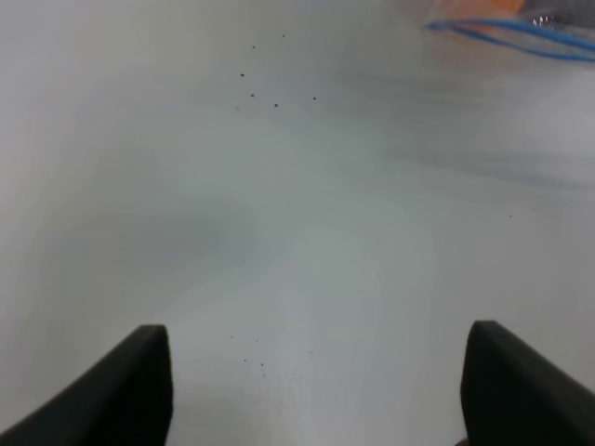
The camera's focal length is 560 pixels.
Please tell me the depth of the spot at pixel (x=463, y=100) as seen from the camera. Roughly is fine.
499 millimetres
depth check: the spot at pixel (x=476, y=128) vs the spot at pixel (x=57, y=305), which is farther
The spot at pixel (x=476, y=128)
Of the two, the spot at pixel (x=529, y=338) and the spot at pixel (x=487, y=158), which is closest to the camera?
The spot at pixel (x=529, y=338)
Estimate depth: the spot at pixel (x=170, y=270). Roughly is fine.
420 millimetres
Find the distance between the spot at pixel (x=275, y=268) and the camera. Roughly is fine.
424 millimetres
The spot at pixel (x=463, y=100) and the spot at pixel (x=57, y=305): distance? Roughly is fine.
369 millimetres
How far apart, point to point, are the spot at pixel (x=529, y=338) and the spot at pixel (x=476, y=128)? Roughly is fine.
186 millimetres
